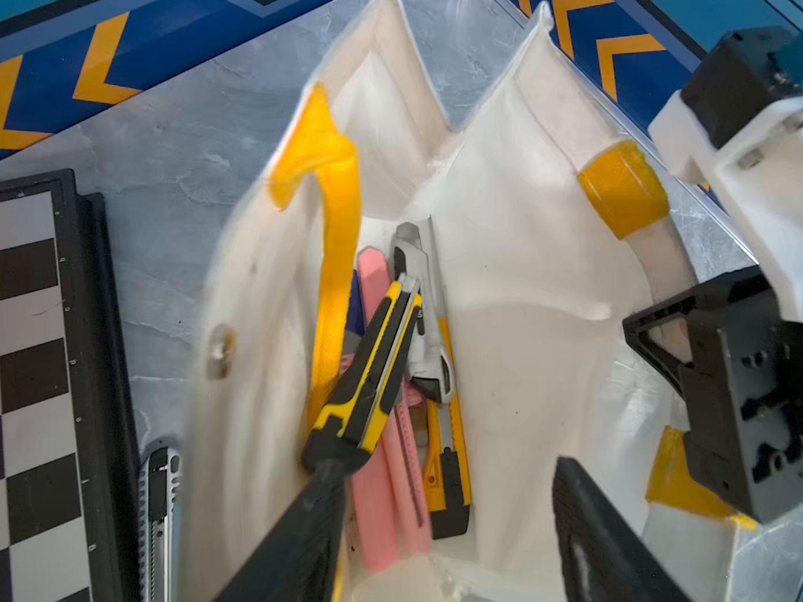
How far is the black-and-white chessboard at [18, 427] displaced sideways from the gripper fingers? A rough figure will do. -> left: 27 centimeters
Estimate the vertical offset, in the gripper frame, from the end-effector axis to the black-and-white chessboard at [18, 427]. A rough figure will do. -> down: 11 centimeters
